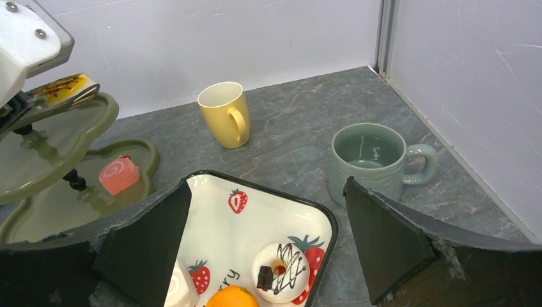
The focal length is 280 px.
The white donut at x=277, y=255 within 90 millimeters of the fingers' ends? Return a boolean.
false
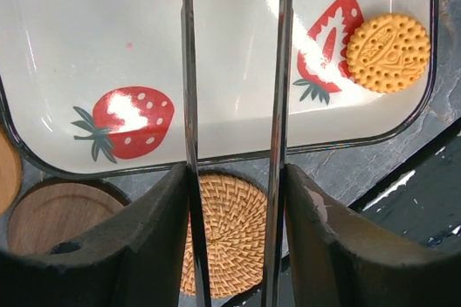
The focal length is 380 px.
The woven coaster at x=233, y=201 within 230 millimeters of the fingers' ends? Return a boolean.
true
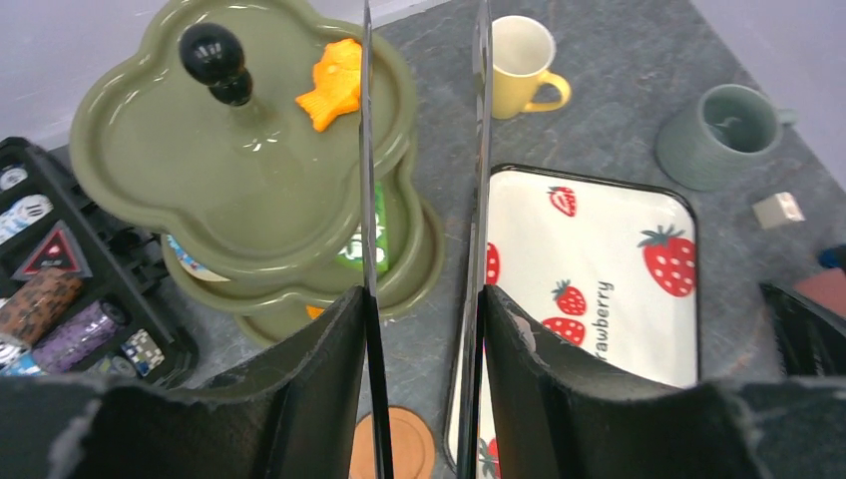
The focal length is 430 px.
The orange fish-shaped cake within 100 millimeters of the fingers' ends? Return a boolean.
false
